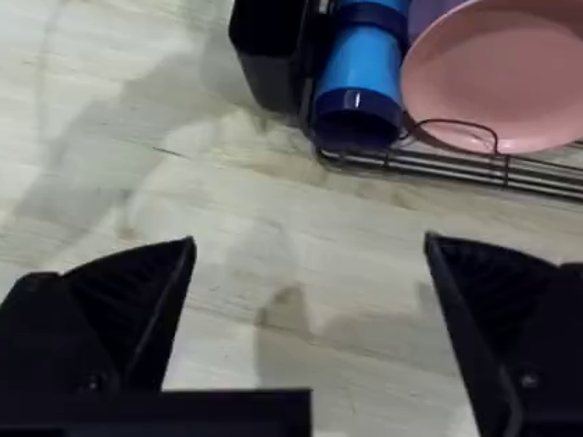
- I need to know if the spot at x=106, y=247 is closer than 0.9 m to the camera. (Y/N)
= Y
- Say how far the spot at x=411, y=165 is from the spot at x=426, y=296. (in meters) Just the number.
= 0.122
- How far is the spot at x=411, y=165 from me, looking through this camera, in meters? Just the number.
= 0.476
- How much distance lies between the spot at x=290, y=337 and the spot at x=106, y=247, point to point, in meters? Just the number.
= 0.186
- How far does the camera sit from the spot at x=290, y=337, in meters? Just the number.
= 0.444
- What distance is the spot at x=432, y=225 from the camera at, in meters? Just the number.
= 0.463
